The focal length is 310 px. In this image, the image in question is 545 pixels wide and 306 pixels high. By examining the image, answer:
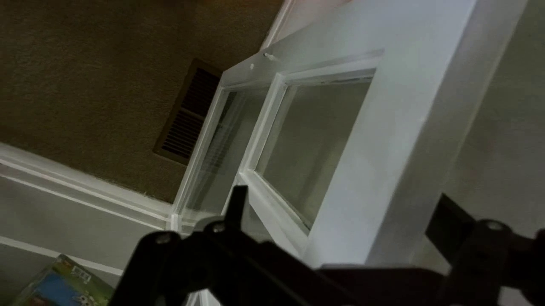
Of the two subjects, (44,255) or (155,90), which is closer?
(44,255)

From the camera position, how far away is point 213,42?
104.8cm

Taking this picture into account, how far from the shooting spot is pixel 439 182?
122mm

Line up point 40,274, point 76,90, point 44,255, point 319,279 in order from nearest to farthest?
point 319,279, point 40,274, point 44,255, point 76,90

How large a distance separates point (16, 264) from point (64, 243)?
328mm

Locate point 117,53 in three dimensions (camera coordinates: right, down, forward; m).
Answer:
(-0.484, -0.313, 0.960)

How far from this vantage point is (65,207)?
2.950 ft

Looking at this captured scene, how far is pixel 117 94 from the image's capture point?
981 mm

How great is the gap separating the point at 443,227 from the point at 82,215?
101.9 cm

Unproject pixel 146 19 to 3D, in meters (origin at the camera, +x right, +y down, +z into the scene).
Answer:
(-0.398, -0.422, 0.969)

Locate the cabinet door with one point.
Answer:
(379,149)

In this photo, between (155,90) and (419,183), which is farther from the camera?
(155,90)

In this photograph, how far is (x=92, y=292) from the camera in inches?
23.91

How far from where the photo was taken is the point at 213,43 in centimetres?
104.8

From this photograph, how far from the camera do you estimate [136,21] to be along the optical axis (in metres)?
0.961

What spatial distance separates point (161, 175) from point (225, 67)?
431 mm

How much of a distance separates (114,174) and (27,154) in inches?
9.35

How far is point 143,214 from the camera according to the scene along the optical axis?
973 millimetres
